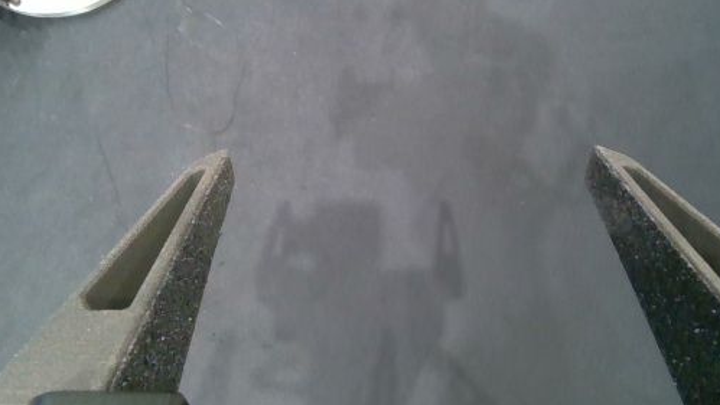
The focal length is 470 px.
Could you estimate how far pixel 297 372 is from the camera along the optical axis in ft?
0.982

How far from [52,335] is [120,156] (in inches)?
9.80

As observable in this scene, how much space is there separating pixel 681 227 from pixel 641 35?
0.881ft

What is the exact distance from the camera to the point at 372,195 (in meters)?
0.300

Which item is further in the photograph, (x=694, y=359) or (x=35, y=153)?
(x=35, y=153)

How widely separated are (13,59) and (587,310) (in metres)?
0.398

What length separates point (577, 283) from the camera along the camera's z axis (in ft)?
0.997

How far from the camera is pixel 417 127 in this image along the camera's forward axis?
30.0cm

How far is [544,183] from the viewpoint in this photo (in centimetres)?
30.3

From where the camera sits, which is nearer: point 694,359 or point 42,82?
point 694,359

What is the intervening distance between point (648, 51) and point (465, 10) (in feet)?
0.417

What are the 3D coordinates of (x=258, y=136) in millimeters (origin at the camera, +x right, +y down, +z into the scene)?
(-64, -42, 297)

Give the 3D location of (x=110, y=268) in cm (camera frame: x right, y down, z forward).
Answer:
(-4.5, 1.2, 8.6)

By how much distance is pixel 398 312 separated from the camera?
301 millimetres

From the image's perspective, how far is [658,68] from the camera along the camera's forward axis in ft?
0.999

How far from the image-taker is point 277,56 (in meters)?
0.297

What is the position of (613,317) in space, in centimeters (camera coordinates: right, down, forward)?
(16.7, 7.6, 30.5)

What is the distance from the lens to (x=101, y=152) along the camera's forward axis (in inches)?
11.61

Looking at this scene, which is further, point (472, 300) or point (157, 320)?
point (472, 300)

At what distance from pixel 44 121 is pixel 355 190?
0.199 metres

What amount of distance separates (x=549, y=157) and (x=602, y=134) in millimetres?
40
